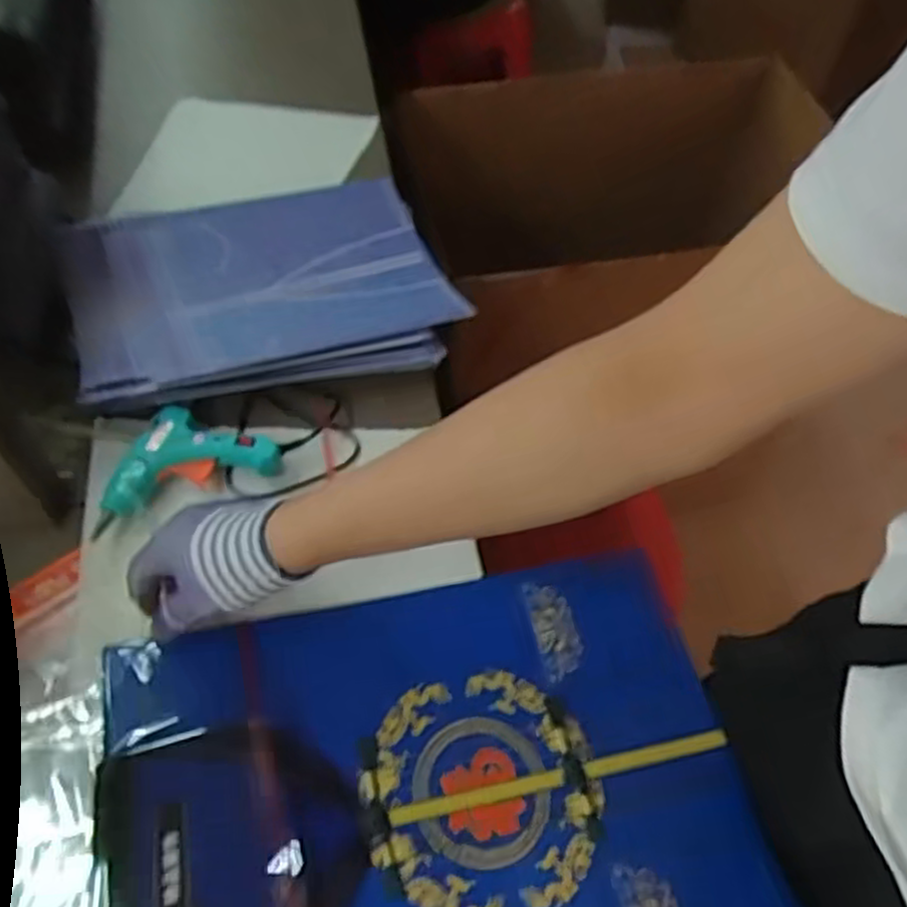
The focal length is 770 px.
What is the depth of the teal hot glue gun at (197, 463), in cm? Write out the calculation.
Edges: (90, 537), (283, 468)
True size ≈ 15.9 cm
Apparent size = √((283 - 90)² + (537 - 468)²) = 205 px
Depth = focal length × true size / apparent size = 770 × 15.9 / 205 = 59.7 cm
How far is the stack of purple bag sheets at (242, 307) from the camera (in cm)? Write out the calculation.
Edges: (78, 358), (461, 293)
True size ≈ 35.6 cm
Apparent size = √((461 - 78)² + (358 - 293)²) = 388 px
Depth = focal length × true size / apparent size = 770 × 35.6 / 388 = 70.6 cm
